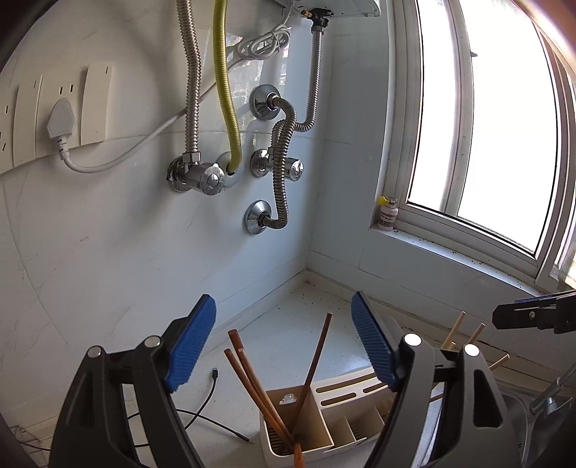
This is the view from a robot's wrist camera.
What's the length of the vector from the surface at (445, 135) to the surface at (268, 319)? roughly 63.1 centimetres
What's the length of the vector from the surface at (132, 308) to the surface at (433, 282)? roughly 59.0 centimetres
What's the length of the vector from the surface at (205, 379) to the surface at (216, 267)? roughly 21.7 centimetres
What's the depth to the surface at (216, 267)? roughly 36.5 centimetres
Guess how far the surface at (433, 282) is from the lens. roughly 42.7 centimetres
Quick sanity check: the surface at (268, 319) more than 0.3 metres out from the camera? yes
